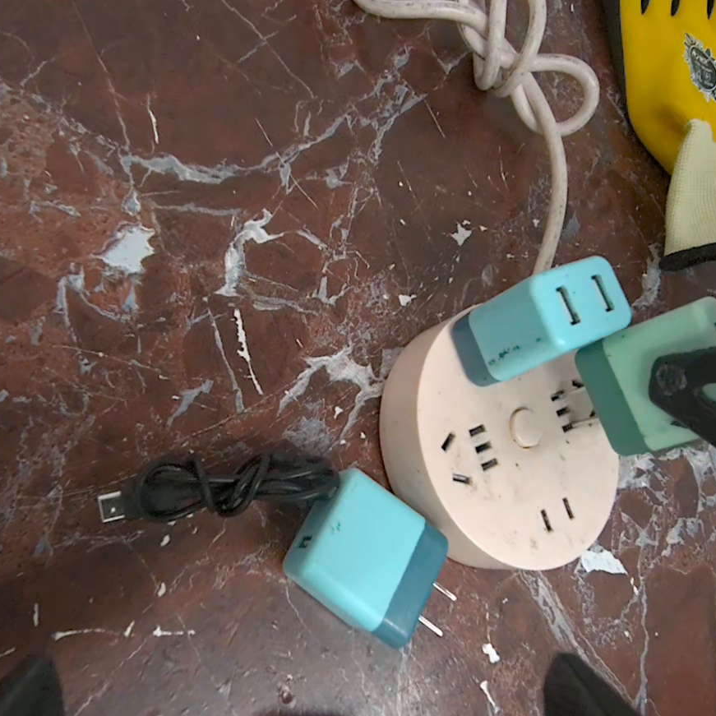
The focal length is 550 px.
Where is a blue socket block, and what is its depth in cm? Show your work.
Position in the image: (368, 554)
Edges: (333, 612), (408, 507)
Apparent size = sqrt((408 - 333)**2 + (612 - 507)**2) = 129 px
Actual size ~ 4.2 cm
Depth = focal length * actual size / apparent size = 550 * 4.2 / 129 = 17.9 cm
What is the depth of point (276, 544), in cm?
20.1
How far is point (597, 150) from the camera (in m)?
0.327
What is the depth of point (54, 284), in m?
0.194
